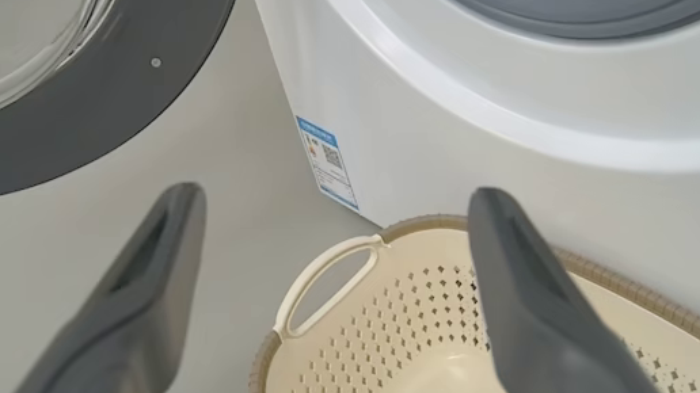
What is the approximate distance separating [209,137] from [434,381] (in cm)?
49.6

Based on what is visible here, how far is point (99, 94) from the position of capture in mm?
493

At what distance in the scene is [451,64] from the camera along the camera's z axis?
1.522 ft

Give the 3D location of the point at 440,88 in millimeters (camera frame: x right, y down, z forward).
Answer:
(66, -78, 474)

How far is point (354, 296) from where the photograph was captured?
514 millimetres

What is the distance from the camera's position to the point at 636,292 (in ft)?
1.41

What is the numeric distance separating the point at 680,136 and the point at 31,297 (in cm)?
67.1

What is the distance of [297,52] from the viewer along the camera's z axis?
1.945ft

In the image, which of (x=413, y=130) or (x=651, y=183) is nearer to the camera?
(x=651, y=183)

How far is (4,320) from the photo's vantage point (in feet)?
2.38

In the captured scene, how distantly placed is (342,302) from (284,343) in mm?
56

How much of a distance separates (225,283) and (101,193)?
28.2 centimetres

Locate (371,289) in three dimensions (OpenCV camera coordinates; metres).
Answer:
(0.016, 0.069, 0.523)

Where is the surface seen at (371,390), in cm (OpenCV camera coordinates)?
(1.7, 15.2, 55.6)

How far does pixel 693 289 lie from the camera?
15.99 inches

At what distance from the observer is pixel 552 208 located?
45.5cm

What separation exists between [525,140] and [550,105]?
0.094ft

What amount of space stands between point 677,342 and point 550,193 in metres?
0.11

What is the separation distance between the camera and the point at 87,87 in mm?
485
